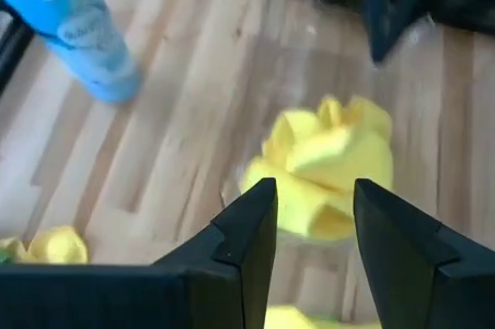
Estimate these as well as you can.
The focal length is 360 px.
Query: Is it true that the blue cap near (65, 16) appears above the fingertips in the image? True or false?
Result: True
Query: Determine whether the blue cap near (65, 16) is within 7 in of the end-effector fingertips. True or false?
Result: False
